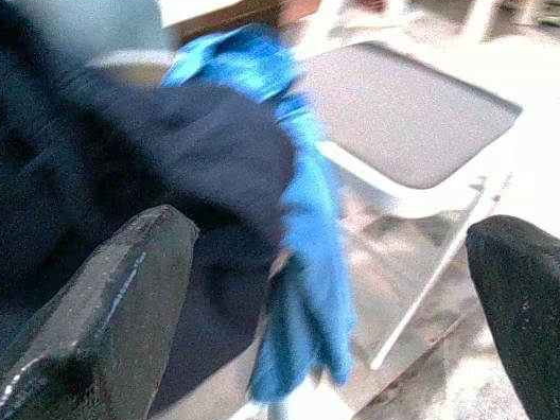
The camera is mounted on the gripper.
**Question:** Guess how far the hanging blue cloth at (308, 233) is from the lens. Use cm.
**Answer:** 26.8

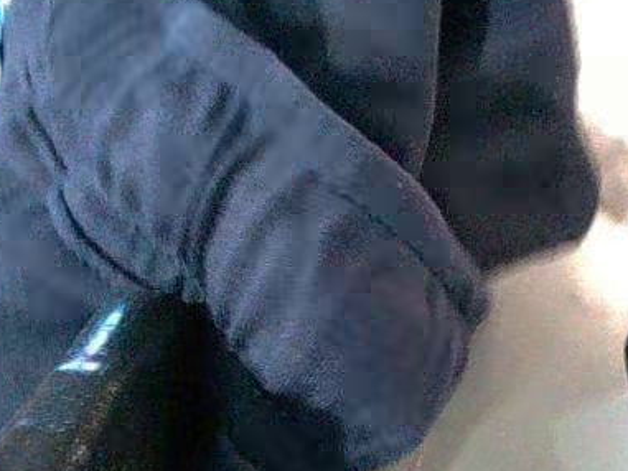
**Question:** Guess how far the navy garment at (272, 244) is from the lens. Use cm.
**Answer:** 8.7

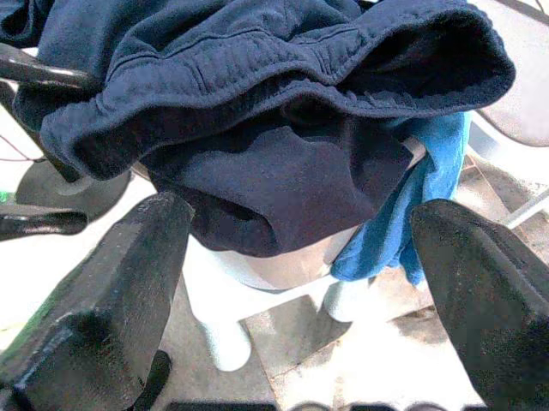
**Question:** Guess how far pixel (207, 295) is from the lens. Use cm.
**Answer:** 48.3

